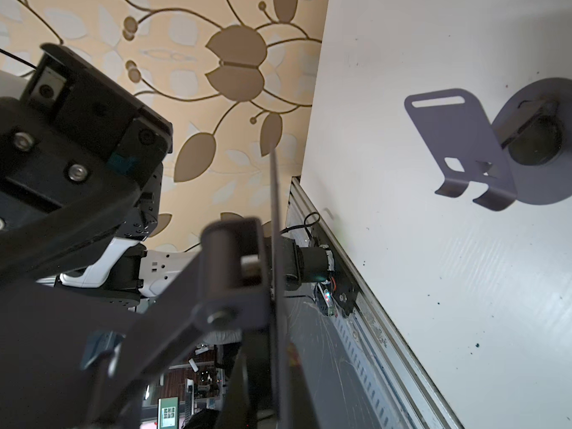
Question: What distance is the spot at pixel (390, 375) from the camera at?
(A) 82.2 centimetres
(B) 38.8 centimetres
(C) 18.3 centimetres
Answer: (B) 38.8 centimetres

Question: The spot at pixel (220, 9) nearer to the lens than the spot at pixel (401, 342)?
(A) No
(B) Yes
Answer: (A) No

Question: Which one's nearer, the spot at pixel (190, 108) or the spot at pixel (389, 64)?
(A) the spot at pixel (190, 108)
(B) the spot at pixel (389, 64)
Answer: (B) the spot at pixel (389, 64)

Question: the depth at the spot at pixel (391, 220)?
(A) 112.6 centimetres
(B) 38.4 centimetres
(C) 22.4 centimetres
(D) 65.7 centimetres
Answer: (B) 38.4 centimetres

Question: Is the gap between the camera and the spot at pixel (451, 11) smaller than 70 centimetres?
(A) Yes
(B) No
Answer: (A) Yes

